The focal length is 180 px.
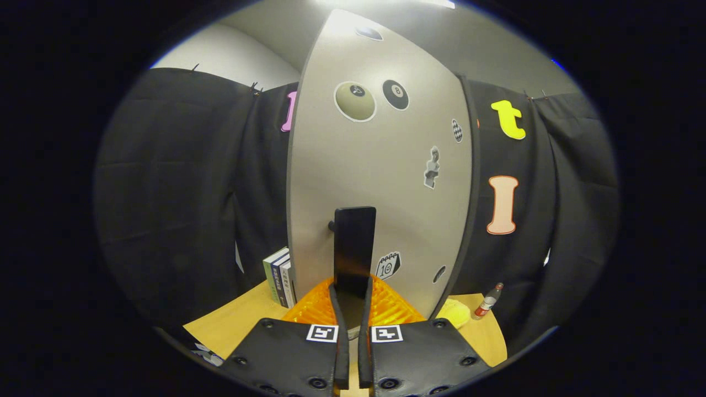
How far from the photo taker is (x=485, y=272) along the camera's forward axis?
645mm

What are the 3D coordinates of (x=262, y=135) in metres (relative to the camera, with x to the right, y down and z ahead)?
(-0.454, -0.385, 0.724)

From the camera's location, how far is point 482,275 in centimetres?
64.9

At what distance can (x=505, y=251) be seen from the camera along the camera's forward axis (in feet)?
1.978

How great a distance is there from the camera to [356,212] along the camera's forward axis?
0.114m

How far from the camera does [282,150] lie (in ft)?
2.386

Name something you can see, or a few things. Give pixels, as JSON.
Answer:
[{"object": "upright door handle", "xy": [353, 251]}]

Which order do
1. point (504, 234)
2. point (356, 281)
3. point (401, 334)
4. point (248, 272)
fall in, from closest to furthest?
point (401, 334) < point (356, 281) < point (504, 234) < point (248, 272)

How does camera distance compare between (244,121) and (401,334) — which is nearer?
(401,334)

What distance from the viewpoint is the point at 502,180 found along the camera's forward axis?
58.1cm

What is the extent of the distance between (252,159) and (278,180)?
19.7 centimetres

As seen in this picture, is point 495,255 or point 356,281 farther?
point 495,255

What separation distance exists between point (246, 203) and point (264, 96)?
656 millimetres

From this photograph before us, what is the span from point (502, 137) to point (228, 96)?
135.8 cm

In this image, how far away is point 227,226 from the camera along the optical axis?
0.735m

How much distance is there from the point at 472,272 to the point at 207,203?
4.245 feet

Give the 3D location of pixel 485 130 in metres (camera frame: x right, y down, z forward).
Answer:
(0.558, -0.376, 0.573)

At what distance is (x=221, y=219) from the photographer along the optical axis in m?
0.705
